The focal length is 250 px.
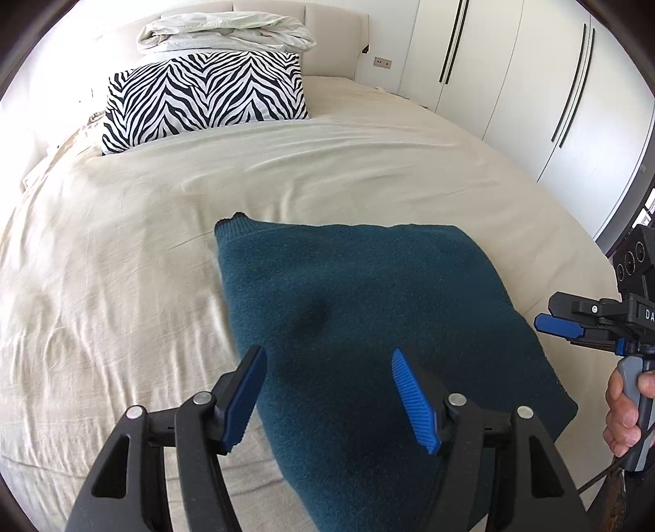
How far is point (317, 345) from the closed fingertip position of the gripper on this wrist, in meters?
0.01

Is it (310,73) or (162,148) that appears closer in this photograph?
(162,148)

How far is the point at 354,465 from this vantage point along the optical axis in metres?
0.10

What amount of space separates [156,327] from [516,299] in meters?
0.39

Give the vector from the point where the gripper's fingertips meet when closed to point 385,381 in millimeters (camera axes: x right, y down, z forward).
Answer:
(32, 20, 0)

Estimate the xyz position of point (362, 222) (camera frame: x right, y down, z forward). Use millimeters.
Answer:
(41, -72, 291)

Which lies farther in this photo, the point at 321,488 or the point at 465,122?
the point at 465,122

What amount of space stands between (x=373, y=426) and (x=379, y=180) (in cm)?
34.6

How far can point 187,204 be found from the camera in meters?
0.28

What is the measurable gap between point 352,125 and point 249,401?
64.6 centimetres

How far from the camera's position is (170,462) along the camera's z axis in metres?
0.11

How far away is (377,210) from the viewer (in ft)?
1.02

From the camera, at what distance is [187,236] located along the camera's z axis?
0.24 meters

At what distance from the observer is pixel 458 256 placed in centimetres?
21.7

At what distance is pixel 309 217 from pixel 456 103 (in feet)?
6.09

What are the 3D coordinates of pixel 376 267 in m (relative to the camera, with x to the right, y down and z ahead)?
(0.037, -0.012, 0.189)

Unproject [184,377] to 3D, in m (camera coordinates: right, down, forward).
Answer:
(-0.108, 0.070, 0.156)

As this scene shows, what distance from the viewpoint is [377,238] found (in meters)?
0.22

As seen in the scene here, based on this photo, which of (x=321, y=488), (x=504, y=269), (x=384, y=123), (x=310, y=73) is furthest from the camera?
(x=310, y=73)

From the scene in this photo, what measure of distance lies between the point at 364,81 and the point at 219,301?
210.2cm

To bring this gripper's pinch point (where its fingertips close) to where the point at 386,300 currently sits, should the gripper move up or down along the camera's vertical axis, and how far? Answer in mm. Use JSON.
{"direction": "up", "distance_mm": 23}

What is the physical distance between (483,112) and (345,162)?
1582mm

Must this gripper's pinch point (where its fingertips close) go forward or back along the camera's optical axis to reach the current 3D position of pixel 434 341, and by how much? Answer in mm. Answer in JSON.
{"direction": "forward", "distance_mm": 22}

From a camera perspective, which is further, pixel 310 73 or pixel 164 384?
pixel 310 73

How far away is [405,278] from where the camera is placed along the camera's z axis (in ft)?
0.60

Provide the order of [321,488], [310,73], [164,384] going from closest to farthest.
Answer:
[321,488]
[164,384]
[310,73]

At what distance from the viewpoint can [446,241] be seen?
0.752ft
